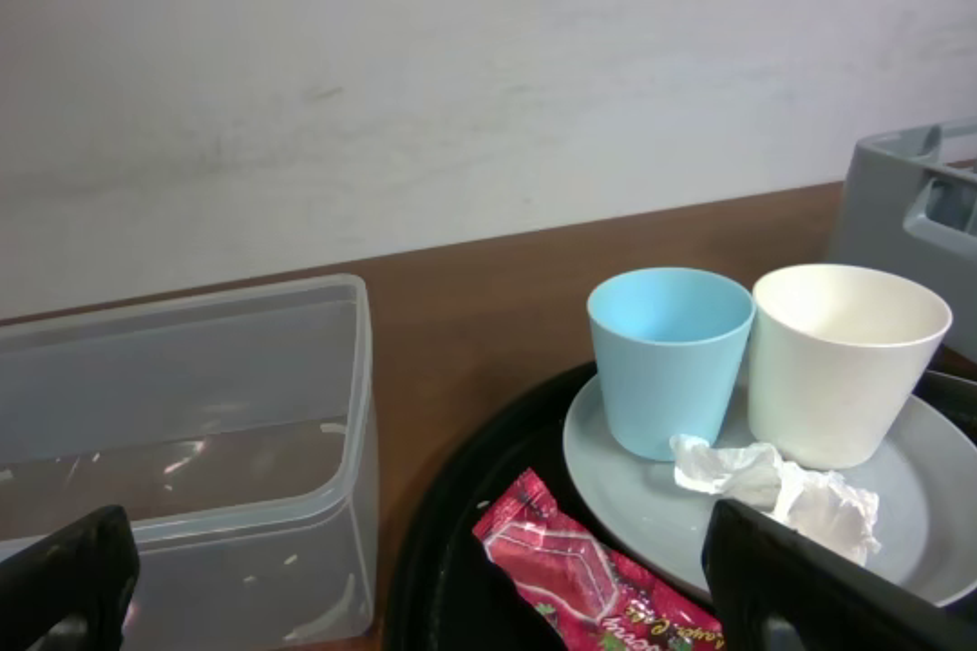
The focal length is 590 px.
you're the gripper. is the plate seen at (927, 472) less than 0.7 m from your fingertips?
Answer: yes
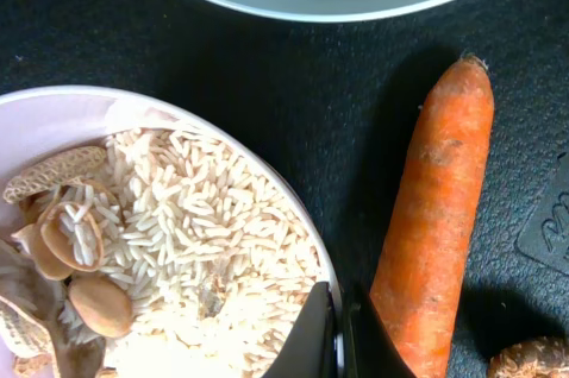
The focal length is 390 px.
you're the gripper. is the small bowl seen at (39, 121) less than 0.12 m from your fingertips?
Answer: yes
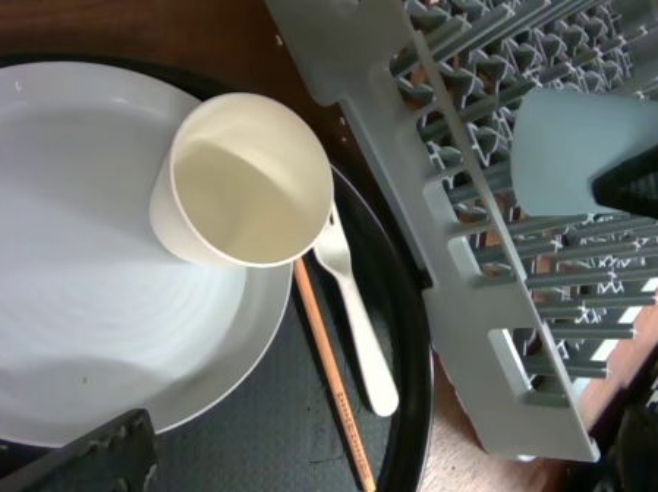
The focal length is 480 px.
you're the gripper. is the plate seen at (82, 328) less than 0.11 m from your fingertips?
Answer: no
